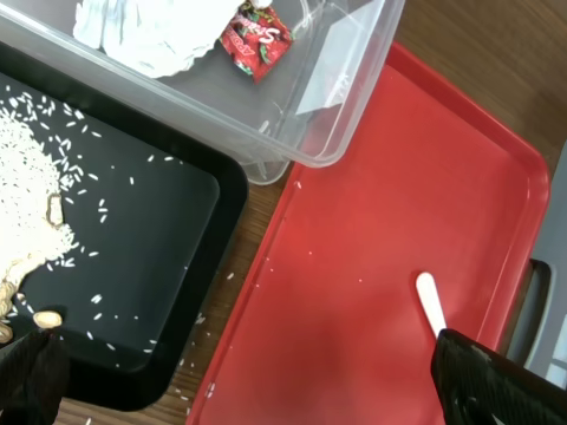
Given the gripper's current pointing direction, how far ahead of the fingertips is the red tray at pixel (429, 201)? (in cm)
27.9 centimetres.
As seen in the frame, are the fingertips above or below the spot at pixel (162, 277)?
Below.
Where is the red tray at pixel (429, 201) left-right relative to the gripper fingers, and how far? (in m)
0.179 metres right.
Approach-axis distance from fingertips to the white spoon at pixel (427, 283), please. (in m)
0.237 metres.
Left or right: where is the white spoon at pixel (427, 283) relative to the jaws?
Right.
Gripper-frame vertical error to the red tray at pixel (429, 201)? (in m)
0.085 metres down.
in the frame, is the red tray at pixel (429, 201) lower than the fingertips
No.
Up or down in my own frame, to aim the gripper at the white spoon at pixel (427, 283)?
Down.
